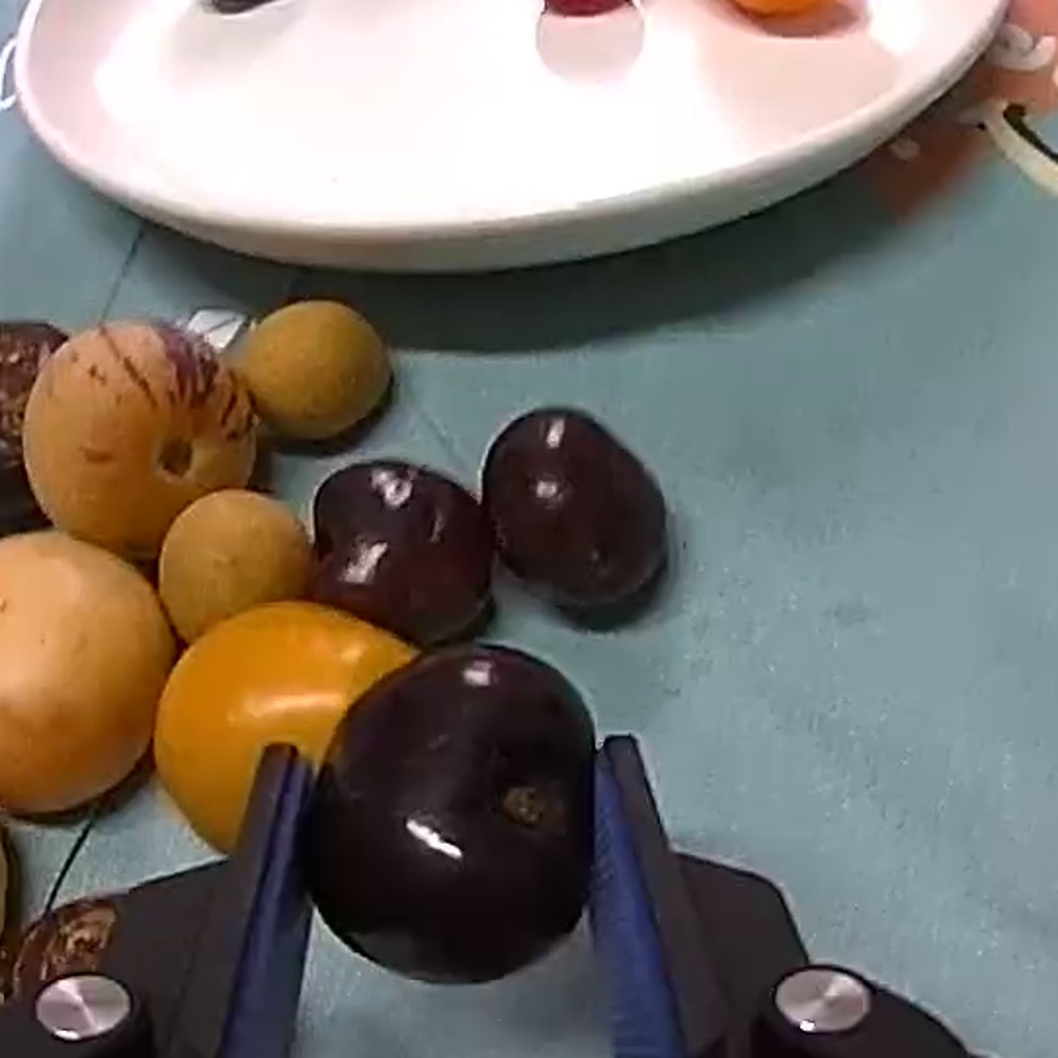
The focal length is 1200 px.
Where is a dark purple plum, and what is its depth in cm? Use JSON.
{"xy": [451, 838], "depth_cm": 10.9}
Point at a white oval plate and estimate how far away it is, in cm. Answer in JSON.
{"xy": [436, 137], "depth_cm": 27.1}
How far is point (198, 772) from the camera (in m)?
0.158
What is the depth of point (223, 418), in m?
0.203
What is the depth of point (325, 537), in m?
0.189
